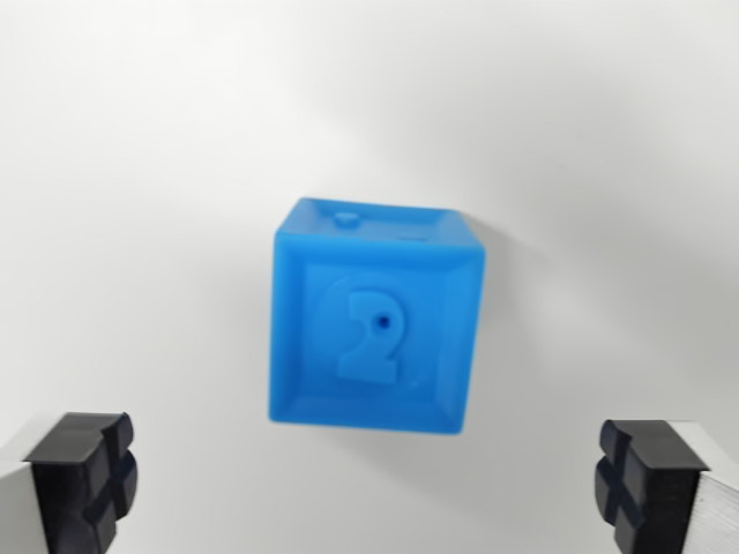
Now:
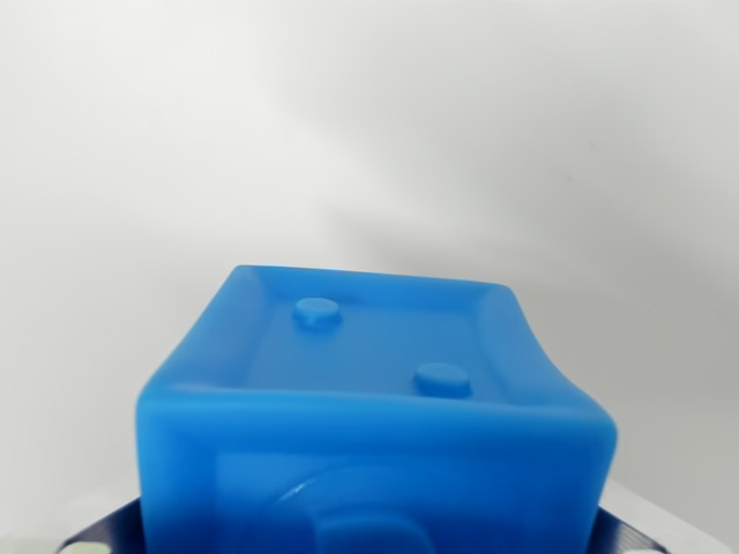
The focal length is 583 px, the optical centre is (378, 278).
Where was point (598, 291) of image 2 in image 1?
[589, 270]
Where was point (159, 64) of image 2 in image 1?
[186, 59]
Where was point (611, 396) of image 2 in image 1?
[601, 369]
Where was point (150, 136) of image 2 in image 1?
[177, 126]
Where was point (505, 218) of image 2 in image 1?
[502, 202]
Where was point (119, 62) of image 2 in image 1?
[149, 58]
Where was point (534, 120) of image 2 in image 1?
[529, 111]
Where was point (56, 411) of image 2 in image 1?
[87, 380]
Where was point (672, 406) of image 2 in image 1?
[659, 379]
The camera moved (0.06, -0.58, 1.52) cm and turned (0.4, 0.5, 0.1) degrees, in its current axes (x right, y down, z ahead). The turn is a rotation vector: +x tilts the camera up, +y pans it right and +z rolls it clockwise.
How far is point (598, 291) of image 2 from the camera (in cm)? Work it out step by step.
In image 1: (589, 270)
Lens distortion: small
Without the rotation = (589, 270) rotated by (-0.4, -0.5, -0.1) degrees = (583, 274)
Parallax in y = 274 − 291 = -17 px
Pixels from centre = 274 − 278 = -4 px
Depth = (focal length × move down − pixels from centre × move ahead) ÷ parallax = (583 × (-0.58) − (-4) × 1.52) ÷ (-17) = (-338.14 − (-6.08)) ÷ (-17) = -332.06 ÷ (-17) = 19.5 cm
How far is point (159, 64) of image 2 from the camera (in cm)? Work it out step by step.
In image 1: (186, 59)
Lens distortion: small
Without the rotation = (186, 59) rotated by (-0.4, -0.5, -0.1) degrees = (180, 63)
Parallax in x = 180 − 159 = 21 px
Pixels from centre = 180 − 378 = -198 px
Depth = (focal length × move right − pixels from centre × move ahead) ÷ parallax = (583 × 0.06 − (-198) × 1.52) ÷ 21 = (34.98 − (-300.96)) ÷ 21 = 335.94 ÷ 21 = 16.0 cm
